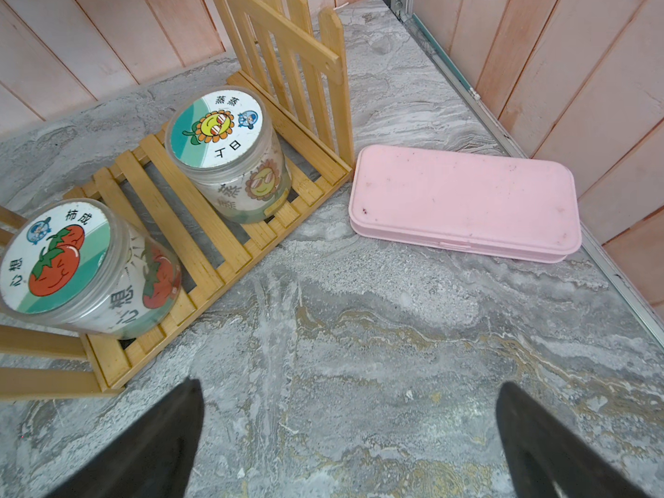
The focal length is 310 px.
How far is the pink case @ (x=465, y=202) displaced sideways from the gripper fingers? 106 millimetres to the right.
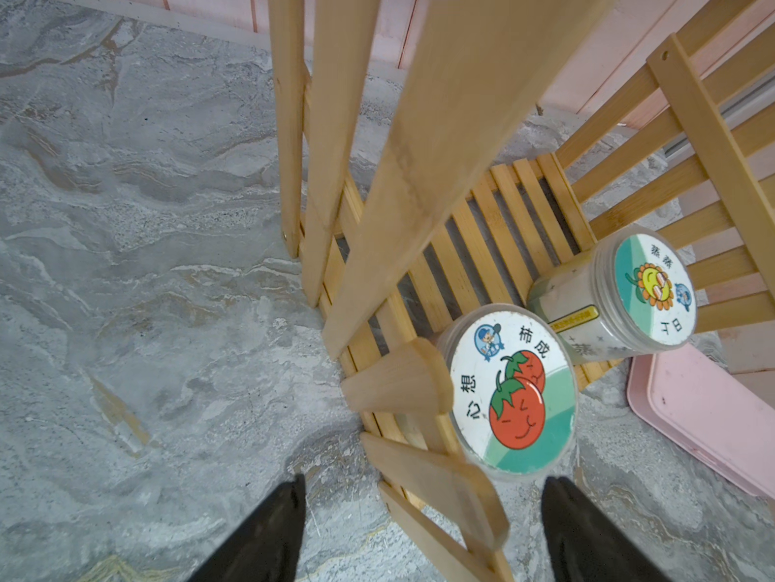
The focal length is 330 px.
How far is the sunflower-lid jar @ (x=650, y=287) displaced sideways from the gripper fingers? 147 millimetres to the right.
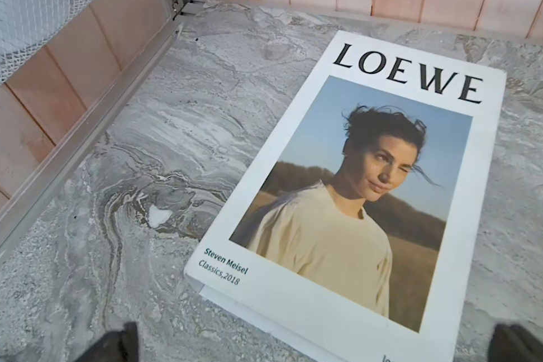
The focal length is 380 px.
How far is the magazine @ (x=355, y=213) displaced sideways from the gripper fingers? 29 millimetres to the right.
